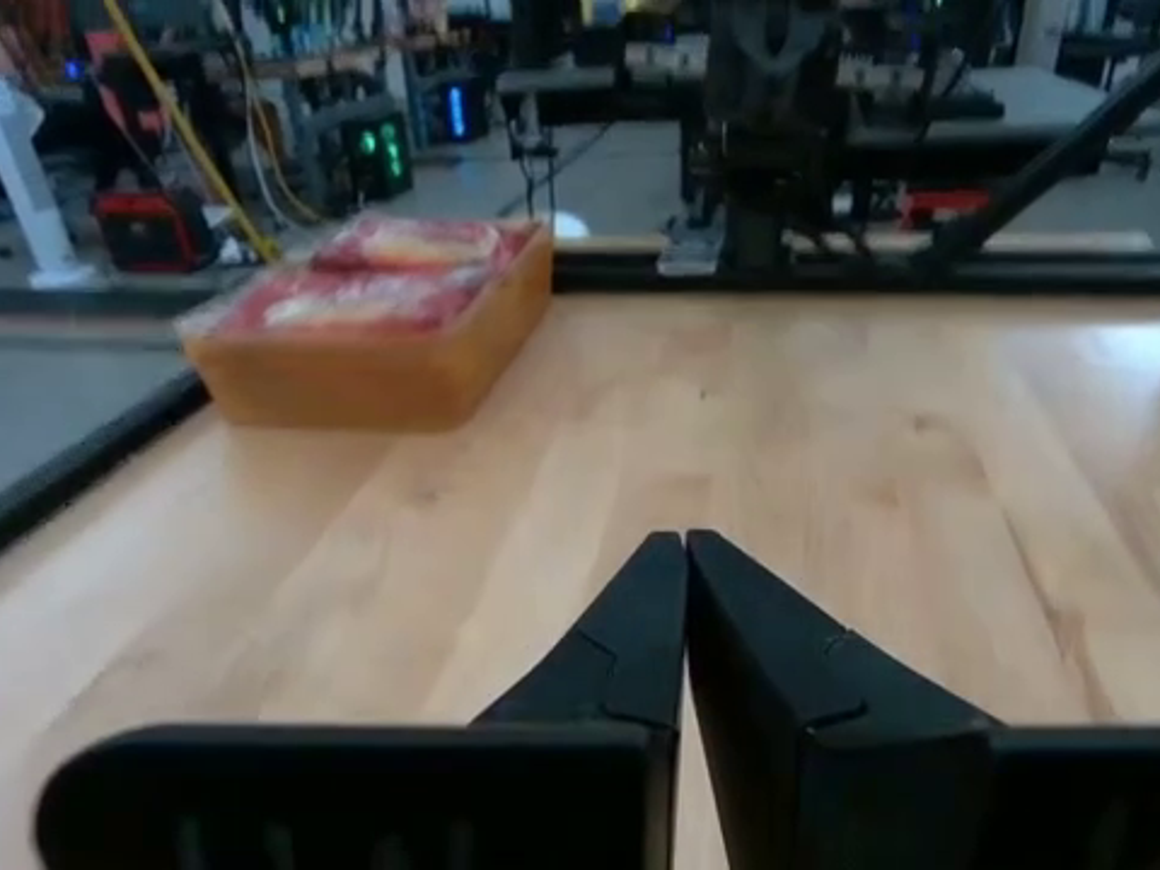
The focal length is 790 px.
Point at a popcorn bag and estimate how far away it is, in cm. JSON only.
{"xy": [368, 339], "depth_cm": 45.0}
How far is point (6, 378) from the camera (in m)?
2.842
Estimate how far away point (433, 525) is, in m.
0.395
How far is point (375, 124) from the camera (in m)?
4.589
